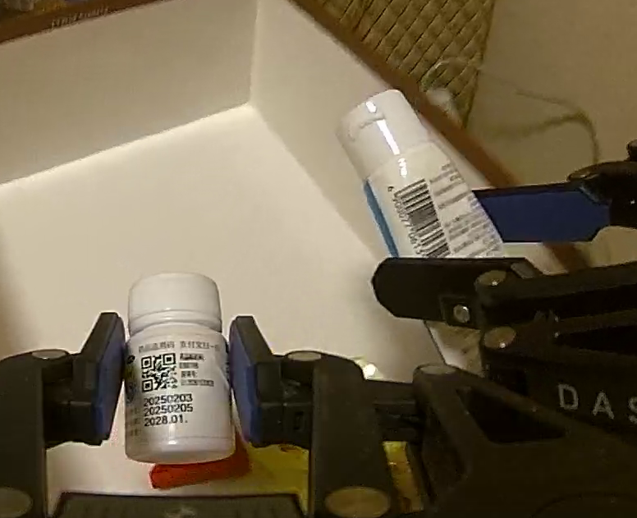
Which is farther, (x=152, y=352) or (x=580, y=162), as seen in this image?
(x=580, y=162)

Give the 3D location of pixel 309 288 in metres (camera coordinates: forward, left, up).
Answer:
(0.352, 0.005, -0.017)

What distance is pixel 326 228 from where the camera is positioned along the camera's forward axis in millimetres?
381

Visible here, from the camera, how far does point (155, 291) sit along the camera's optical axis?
14.9 cm

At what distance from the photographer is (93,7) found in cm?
29.9

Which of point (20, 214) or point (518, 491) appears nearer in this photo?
point (518, 491)

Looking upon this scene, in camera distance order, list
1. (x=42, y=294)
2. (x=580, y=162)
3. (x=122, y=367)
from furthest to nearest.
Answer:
(x=580, y=162) > (x=42, y=294) > (x=122, y=367)

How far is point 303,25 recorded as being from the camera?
341 mm

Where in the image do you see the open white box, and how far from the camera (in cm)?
[65,117], 34.2 cm

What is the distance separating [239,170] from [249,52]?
81mm

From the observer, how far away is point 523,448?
7.5 centimetres

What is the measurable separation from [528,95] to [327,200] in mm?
595

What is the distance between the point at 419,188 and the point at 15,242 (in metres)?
0.250

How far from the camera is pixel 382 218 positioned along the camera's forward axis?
0.198 metres

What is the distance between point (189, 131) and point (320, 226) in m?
0.115

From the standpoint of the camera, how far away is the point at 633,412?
0.096 metres

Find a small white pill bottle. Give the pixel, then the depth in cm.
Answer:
[176, 364], 13.8 cm

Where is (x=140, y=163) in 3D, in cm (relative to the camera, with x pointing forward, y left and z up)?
(38.4, 11.5, 6.2)

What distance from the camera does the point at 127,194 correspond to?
0.367 metres
